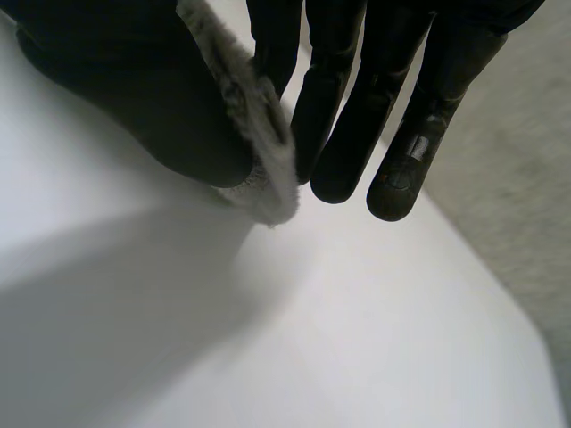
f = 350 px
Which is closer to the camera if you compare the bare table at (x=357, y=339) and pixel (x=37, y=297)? pixel (x=37, y=297)
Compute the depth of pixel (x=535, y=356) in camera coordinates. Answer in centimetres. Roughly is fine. 54 centimetres
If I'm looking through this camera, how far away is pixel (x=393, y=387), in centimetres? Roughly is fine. 25 centimetres
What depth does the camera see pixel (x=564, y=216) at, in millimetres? 574 millimetres
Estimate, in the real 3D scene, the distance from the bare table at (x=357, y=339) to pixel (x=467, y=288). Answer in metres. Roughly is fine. 0.33 metres
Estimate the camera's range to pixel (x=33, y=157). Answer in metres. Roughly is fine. 0.17 metres
